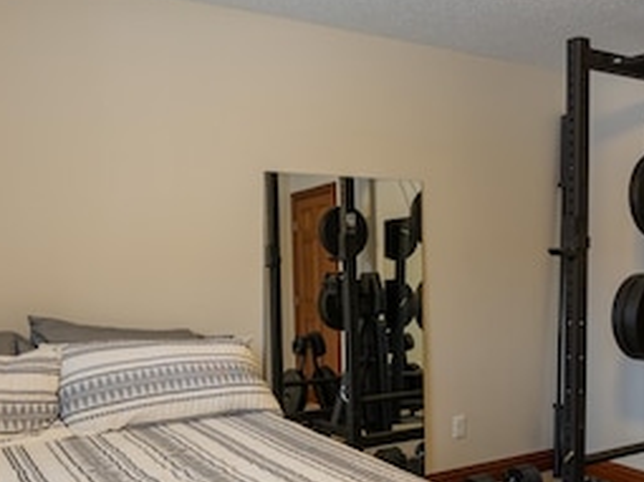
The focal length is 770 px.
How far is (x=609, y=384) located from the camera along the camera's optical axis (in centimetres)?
406

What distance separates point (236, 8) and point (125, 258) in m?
1.15

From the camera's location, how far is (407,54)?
383 cm

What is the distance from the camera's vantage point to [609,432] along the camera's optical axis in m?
4.07

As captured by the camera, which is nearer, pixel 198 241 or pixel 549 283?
pixel 198 241

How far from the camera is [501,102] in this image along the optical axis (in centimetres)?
412

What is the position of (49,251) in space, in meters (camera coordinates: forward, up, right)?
(3.04, -0.04, -1.00)

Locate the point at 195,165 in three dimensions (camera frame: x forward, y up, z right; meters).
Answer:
(3.31, 0.31, -0.50)

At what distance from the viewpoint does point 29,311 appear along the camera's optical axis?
3.00 metres

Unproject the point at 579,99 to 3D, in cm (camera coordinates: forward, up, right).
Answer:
(300, 56, 104)

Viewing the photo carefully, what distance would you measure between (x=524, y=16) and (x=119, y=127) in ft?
5.75

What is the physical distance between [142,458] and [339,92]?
201 centimetres

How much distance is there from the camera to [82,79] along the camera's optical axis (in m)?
3.10

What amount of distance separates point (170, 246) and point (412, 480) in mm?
1660

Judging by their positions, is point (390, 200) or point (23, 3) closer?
point (23, 3)

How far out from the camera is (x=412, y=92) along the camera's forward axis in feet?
12.6

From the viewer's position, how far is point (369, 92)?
3.73m

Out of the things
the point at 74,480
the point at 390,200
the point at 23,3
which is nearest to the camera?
the point at 74,480

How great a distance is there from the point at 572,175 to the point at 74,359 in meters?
1.96

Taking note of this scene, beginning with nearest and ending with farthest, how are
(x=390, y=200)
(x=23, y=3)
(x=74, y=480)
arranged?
1. (x=74, y=480)
2. (x=23, y=3)
3. (x=390, y=200)

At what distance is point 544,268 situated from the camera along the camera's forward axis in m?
4.26

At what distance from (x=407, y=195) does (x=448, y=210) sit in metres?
0.27
